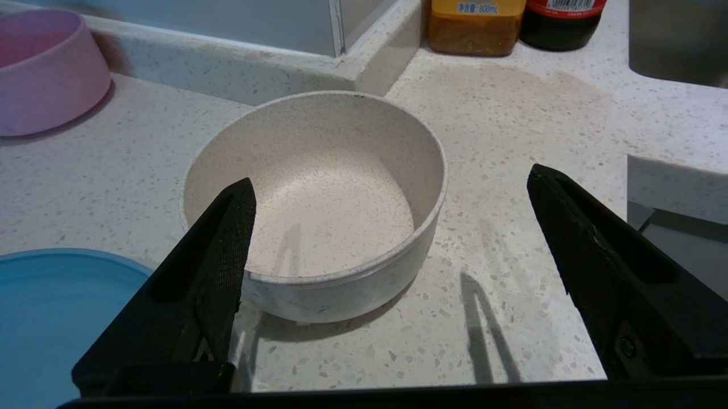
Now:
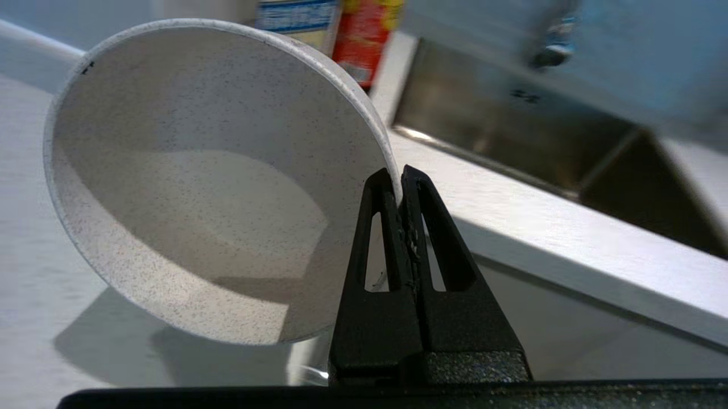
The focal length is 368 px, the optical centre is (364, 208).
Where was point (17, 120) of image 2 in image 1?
[189, 123]
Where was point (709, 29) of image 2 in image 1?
out of view
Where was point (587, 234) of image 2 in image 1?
out of view
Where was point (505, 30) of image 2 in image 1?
out of view
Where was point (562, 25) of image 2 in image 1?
out of view
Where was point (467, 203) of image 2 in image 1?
out of view
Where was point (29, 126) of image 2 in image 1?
[199, 129]
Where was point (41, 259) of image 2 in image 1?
hidden
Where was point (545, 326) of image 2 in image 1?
out of view
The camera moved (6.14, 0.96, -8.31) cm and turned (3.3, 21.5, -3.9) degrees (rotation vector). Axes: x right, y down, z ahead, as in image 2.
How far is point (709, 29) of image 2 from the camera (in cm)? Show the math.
In image 1: out of view, so can't triangulate
Depth ≈ 64.1 cm
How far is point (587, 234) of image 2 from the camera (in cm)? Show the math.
In image 1: out of view, so can't triangulate
Depth ≈ 38.7 cm
